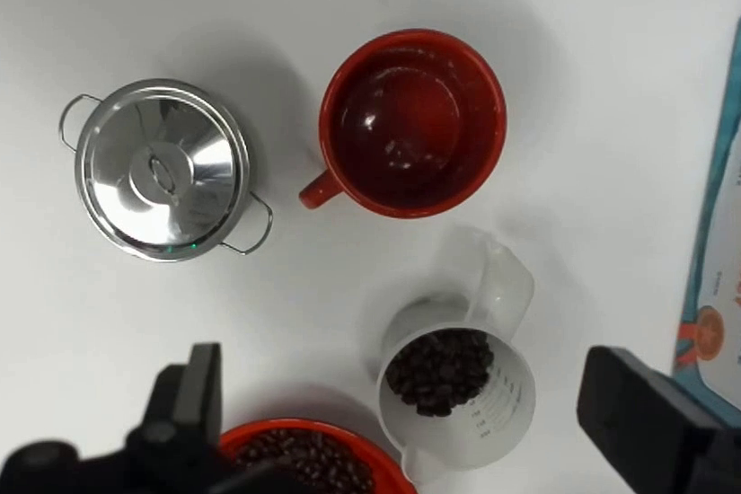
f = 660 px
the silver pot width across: 10.0 cm
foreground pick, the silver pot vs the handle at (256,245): The silver pot
